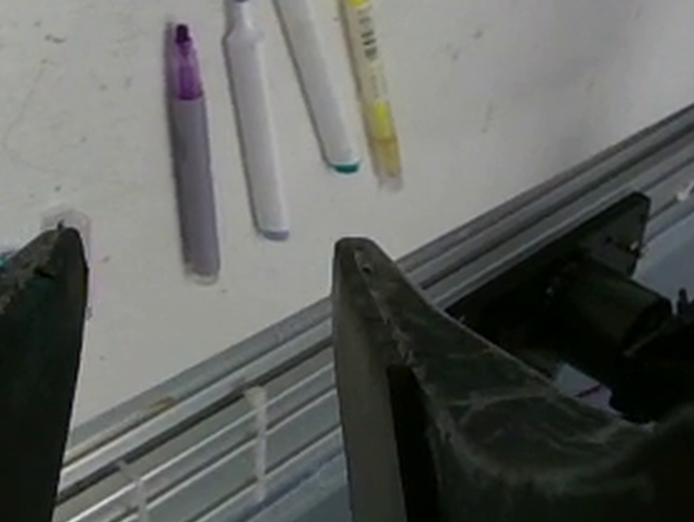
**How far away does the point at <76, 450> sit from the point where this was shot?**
38 centimetres.

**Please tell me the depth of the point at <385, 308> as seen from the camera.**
11 centimetres.

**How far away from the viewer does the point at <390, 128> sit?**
41 centimetres.

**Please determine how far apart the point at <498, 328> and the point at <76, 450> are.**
28 centimetres.

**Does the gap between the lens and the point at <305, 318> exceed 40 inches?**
No.

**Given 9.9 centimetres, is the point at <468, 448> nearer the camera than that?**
Yes.

